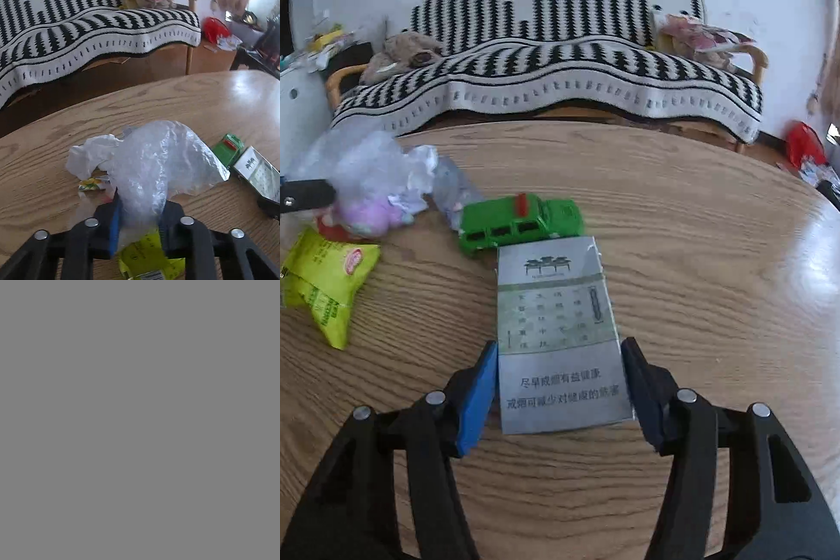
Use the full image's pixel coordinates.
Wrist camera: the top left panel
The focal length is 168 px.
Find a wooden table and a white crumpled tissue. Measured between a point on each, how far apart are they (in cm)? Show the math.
Wooden table: at (14, 190), depth ≈ 19.4 cm
White crumpled tissue: at (90, 158), depth ≈ 19.1 cm
Gap in the image plane ≈ 13.7 cm
Depth gap = 19.4 - 19.1 = 0.3 cm
Total distance = √(gap in the image plane² + depth gap²) = √(13.7² + 0.3²) = 13.7 cm
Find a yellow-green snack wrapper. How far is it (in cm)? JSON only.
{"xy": [150, 269], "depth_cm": 10.7}
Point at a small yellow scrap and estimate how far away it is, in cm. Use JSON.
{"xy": [91, 185], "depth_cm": 19.1}
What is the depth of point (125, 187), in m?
0.10
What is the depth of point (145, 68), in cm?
132.4
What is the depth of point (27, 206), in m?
0.18
